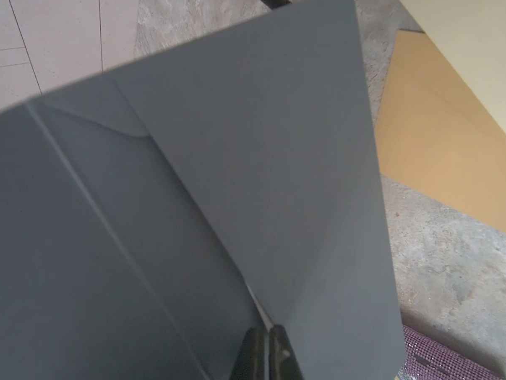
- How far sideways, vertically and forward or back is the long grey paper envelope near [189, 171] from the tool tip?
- 0.023 m left, 0.051 m up, 0.013 m forward
